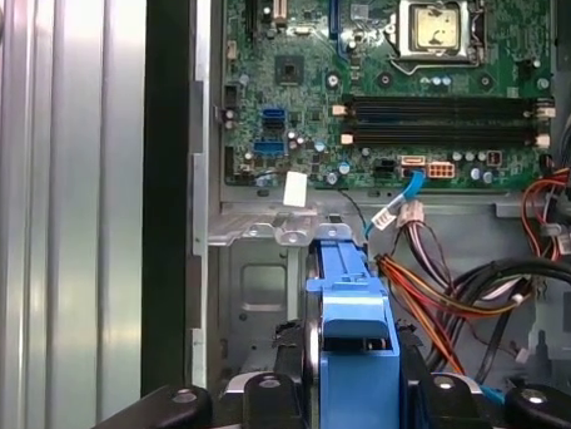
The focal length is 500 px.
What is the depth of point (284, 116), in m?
0.368
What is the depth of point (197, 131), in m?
0.219
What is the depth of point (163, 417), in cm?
9.5
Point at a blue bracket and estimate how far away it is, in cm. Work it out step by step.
Pixel: (360, 371)
Edges: (321, 347), (397, 341)
Size in the image = sqrt((397 - 321)**2 + (347 - 341)**2) = 76 px
Physical size ~ 2.0 cm
Depth = focal length * physical size / size in the image = 500 * 2.0 / 76 = 13.2 cm
